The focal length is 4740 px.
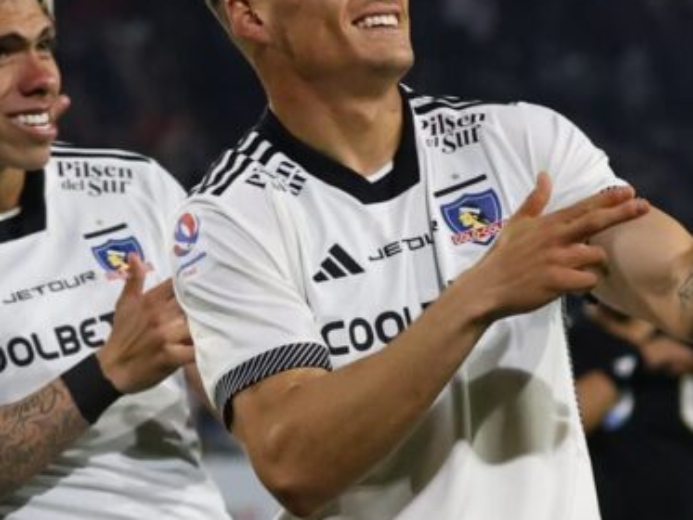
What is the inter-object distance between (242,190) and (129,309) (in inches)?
23.2

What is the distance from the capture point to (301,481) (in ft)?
22.5

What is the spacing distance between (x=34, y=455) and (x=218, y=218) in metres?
0.84

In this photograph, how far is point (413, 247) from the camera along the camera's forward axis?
7.40 m

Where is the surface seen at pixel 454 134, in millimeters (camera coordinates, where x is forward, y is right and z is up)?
(7707, 175, 203)

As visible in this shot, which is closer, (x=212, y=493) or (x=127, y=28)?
(x=212, y=493)

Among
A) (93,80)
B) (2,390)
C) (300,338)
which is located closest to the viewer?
(300,338)

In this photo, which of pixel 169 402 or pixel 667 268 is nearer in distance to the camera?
pixel 667 268

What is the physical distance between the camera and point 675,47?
47.0 metres

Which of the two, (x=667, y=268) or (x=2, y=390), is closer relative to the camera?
(x=667, y=268)

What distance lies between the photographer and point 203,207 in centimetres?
751

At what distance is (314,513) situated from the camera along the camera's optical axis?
724cm

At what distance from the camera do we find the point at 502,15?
158 feet

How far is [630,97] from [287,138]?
38.7 metres

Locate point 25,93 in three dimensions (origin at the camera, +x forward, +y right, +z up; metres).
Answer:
(8.96, -0.61, 0.31)

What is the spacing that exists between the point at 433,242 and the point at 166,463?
1433mm

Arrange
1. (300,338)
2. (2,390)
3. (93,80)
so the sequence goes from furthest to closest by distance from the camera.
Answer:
(93,80) → (2,390) → (300,338)

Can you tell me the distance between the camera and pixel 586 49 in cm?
4728

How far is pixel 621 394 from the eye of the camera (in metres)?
17.5

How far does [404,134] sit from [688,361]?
32.7 feet

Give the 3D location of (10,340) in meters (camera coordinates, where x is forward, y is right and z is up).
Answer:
(8.62, -0.61, -0.15)

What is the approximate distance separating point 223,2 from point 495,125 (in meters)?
0.77

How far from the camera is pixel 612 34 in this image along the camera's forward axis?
47383mm
